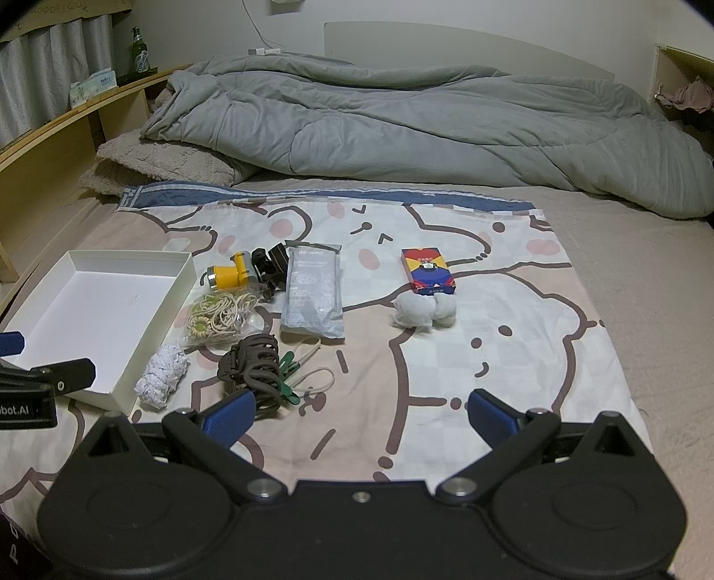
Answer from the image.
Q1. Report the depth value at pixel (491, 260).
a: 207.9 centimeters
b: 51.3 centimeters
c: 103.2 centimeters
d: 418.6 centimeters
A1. b

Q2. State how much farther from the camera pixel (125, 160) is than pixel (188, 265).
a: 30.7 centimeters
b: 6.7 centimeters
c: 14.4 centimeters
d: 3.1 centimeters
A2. c

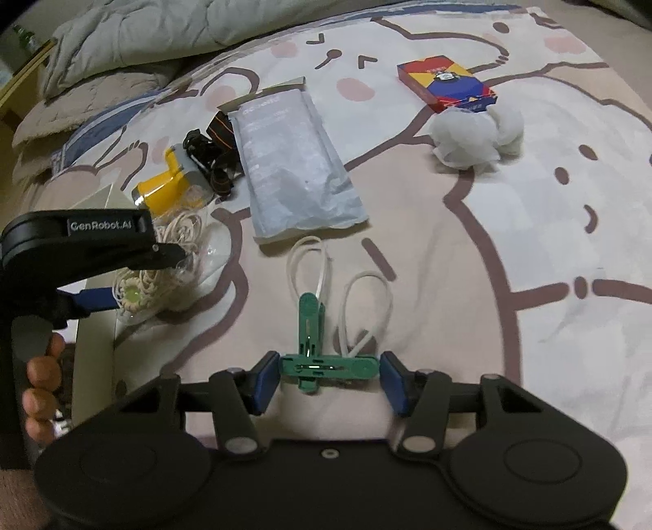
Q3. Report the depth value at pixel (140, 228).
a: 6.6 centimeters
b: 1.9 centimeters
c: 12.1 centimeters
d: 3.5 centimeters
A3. c

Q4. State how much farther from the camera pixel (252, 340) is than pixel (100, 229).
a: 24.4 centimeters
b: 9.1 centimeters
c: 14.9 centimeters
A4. b

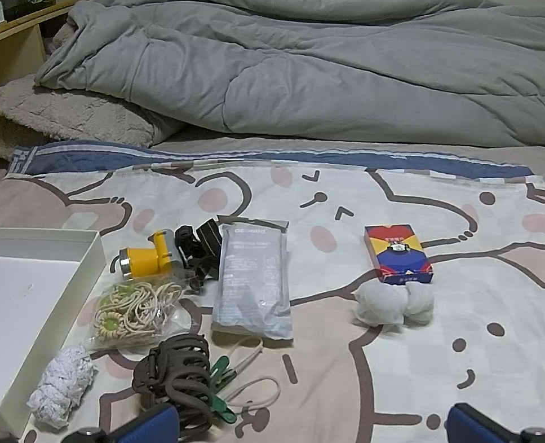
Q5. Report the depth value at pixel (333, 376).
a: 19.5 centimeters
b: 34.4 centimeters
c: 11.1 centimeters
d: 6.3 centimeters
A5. b

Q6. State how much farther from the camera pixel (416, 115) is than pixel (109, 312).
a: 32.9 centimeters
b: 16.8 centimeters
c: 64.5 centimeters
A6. a

